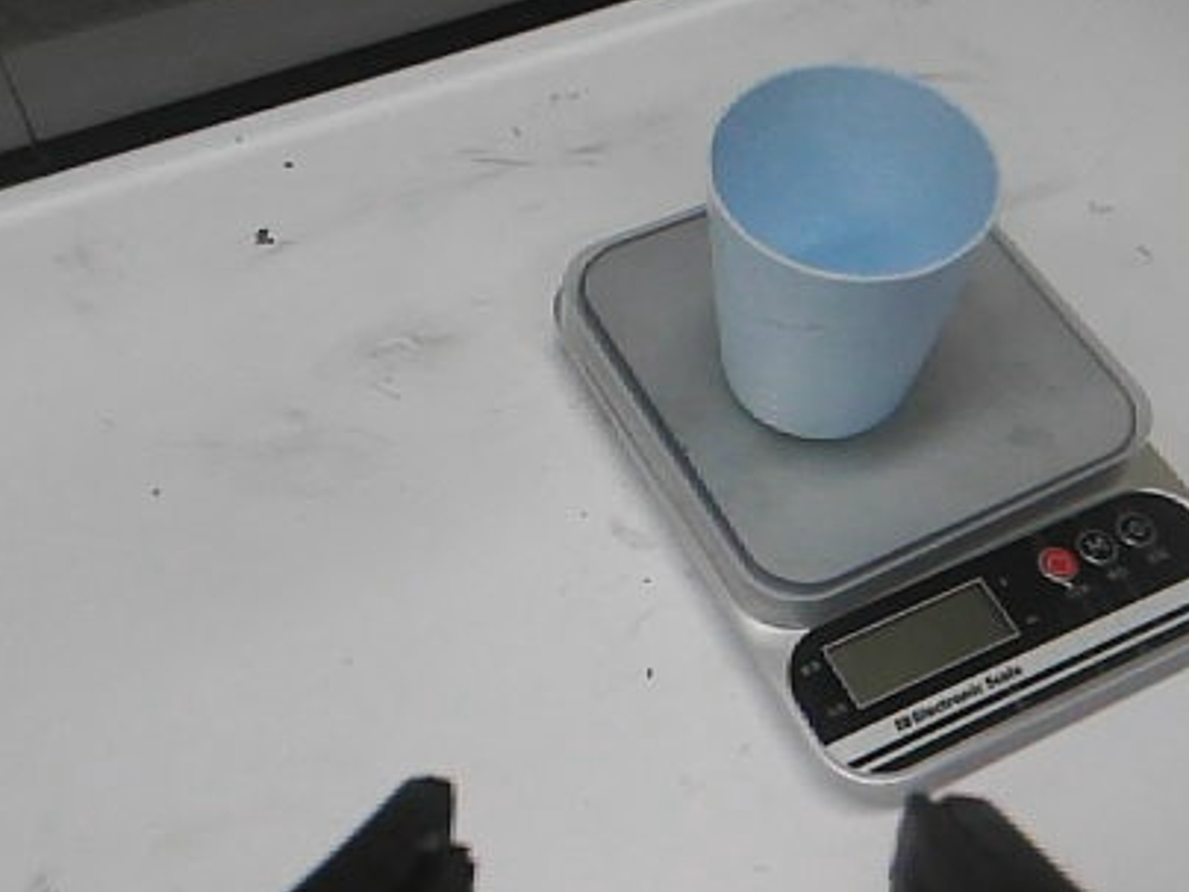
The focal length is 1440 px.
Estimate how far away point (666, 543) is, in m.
0.447
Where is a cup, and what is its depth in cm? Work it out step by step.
Pixel: (854, 178)
Edges: (853, 66), (853, 434)
Size in the image = 434 - 66 = 368 px
Real size ≈ 9.9 cm
Distance = focal length · real size / size in the image = 1440 · 9.9 / 368 = 38.7 cm
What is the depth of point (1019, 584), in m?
0.420
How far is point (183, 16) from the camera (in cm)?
50.2
